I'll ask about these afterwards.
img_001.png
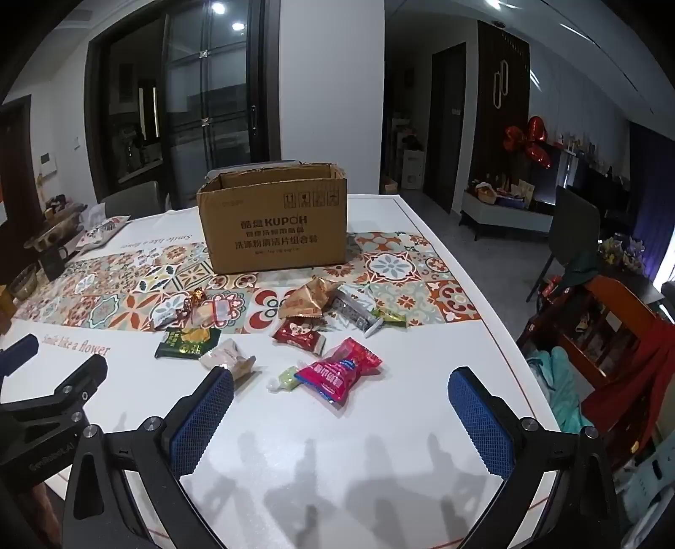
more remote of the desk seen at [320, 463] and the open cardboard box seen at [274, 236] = The open cardboard box
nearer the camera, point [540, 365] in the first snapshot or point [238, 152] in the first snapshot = Point [540, 365] in the first snapshot
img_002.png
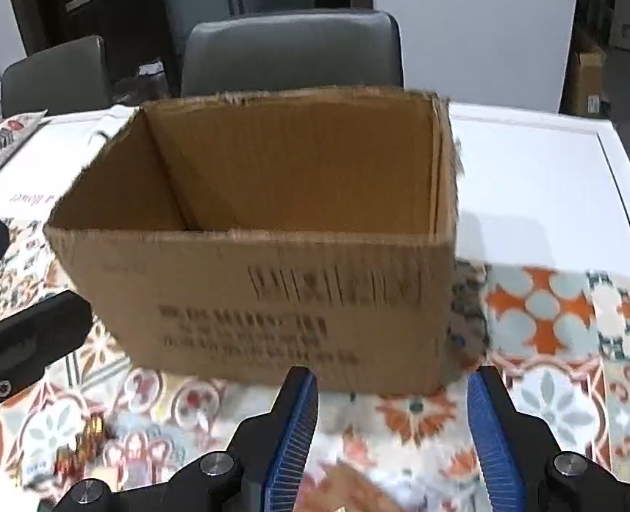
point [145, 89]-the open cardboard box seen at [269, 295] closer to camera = The open cardboard box seen at [269, 295]
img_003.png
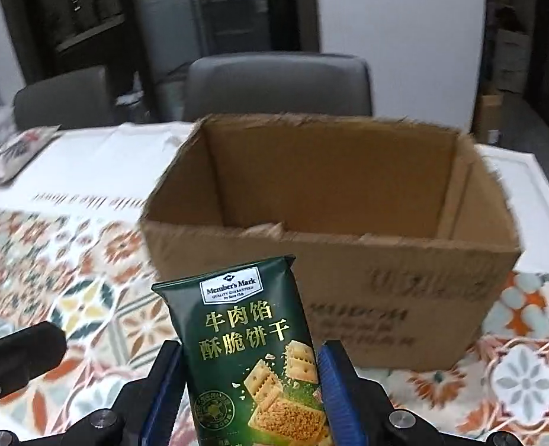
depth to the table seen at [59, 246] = 44.6 centimetres
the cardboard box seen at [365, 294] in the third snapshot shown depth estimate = 21.6 centimetres
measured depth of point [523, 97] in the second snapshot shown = 126.6 centimetres
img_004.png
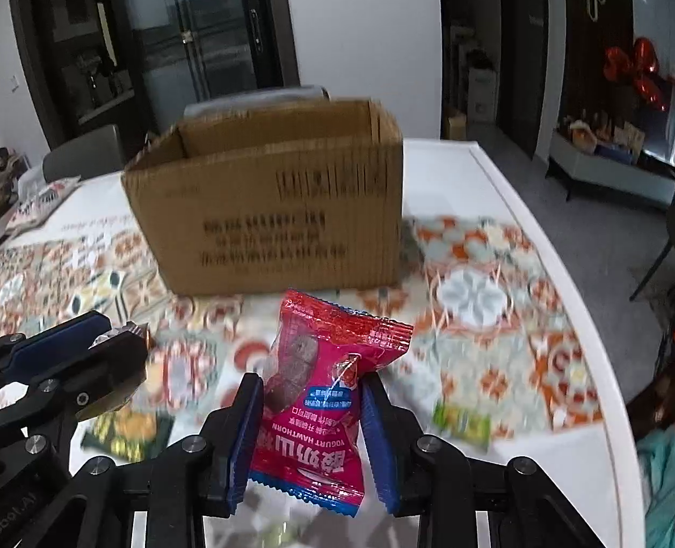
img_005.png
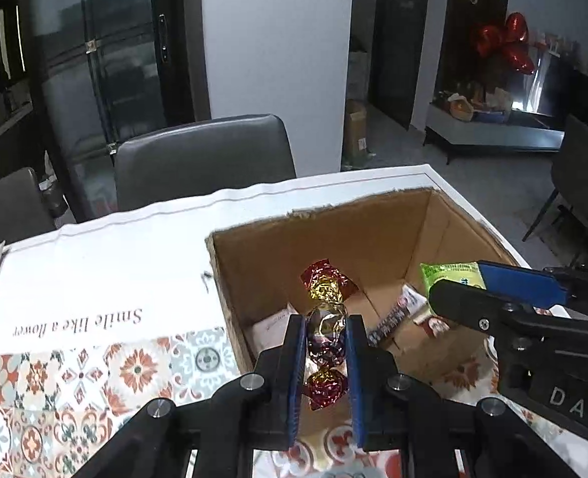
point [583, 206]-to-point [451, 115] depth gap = 99.2 centimetres
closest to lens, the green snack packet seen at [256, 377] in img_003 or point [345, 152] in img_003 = The green snack packet seen at [256, 377] in img_003
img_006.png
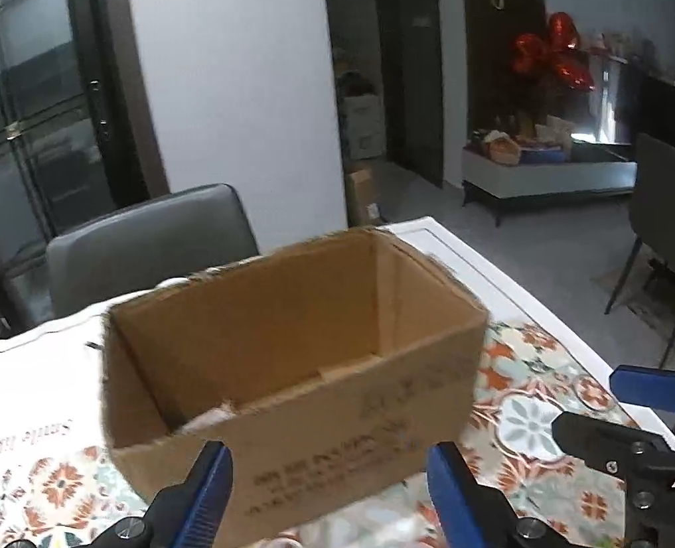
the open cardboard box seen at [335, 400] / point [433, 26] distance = 289.7 centimetres
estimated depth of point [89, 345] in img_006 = 49.9 centimetres
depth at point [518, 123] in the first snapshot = 177.8 centimetres
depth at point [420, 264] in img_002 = 19.4 centimetres
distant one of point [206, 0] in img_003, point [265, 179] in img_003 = Point [206, 0] in img_003
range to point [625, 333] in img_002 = 29.6 centimetres
